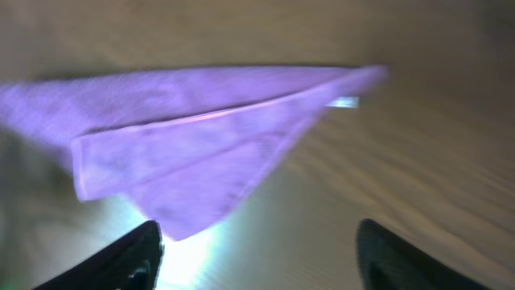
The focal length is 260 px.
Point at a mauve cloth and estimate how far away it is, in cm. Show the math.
Pixel: (172, 138)
Opposite edges: (190, 68), (201, 230)
Size in pixels = √((201 − 190)² + (230 − 68)²) = 162 px
Real size ≈ 17.1 cm
Depth = focal length × real size / size in pixels = 260 × 17.1 / 162 = 27.4 cm
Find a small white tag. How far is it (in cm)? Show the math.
Pixel: (346, 101)
Opposite edges: (332, 102), (358, 102)
Size in pixels = 358 − 332 = 26 px
Real size ≈ 2.4 cm
Depth = focal length × real size / size in pixels = 260 × 2.4 / 26 = 24.0 cm
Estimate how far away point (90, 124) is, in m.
0.290
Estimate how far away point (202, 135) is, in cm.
27.2
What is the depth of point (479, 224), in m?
0.241
